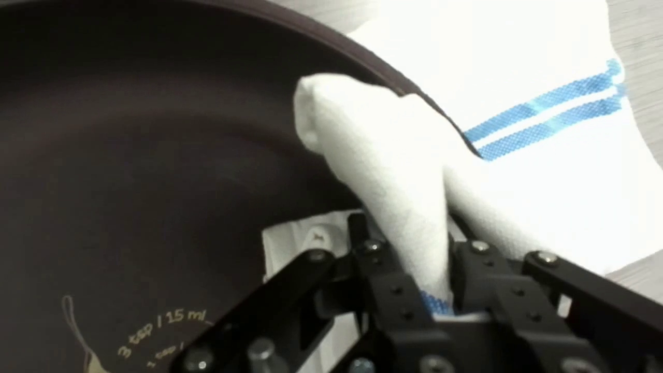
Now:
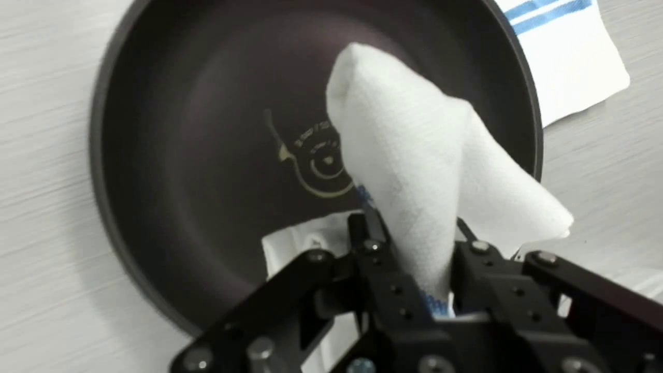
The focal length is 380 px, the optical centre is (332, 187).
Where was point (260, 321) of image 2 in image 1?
on the gripper
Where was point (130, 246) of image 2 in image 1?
out of view
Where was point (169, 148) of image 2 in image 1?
out of view
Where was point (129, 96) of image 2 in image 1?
out of view
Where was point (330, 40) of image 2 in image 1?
[180, 173]
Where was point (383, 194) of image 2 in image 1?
moved
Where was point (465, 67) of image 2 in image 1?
hidden
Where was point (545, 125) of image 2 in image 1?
hidden
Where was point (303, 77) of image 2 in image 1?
[131, 235]
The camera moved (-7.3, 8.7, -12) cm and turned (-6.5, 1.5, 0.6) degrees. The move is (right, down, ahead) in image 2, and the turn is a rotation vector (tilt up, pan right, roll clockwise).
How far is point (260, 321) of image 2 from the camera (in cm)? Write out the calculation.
Same point in image 1: it moves with the camera, so can't triangulate
Estimated depth ≈ 9.2 cm
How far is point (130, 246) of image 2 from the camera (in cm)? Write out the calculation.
Same point in image 1: out of view, so can't triangulate
Estimated depth ≈ 24.1 cm
